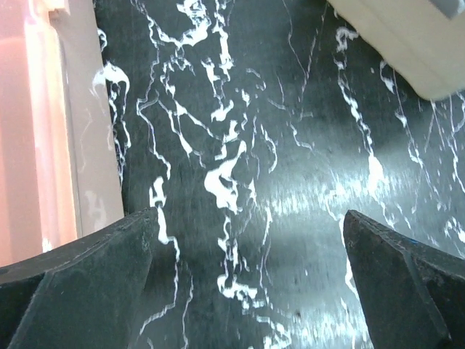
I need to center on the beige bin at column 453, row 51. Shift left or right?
Relative to the end effector, the beige bin at column 453, row 51 falls on the right.

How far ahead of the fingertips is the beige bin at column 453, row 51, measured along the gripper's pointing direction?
Measured along the approach axis, the fingertips are short of the beige bin at column 453, row 51 by 11.1 centimeters.

